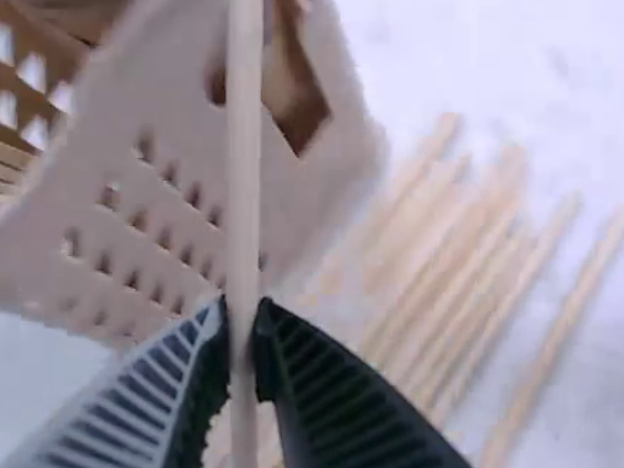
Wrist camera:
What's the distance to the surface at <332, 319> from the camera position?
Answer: About 277 millimetres.
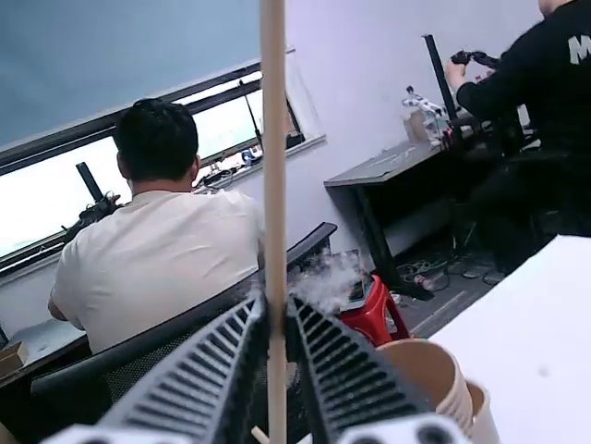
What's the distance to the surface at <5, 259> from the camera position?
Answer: About 1892 millimetres.
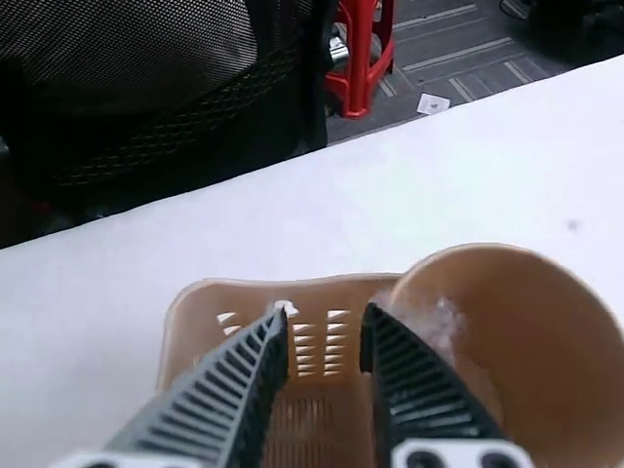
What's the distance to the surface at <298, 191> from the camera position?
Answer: About 396 millimetres.
